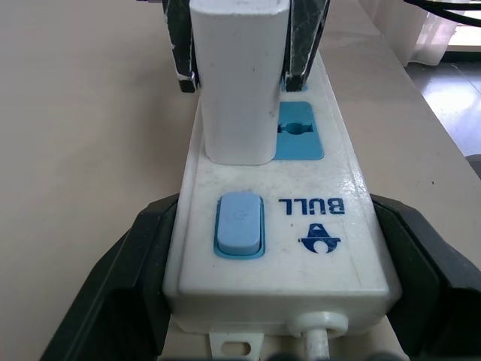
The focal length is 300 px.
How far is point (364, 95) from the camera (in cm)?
17.7
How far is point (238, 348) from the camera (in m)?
0.088
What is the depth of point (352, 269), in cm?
7.2
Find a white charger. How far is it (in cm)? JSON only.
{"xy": [238, 83], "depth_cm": 7.5}
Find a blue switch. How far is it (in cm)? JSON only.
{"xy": [238, 224], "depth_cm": 7.7}
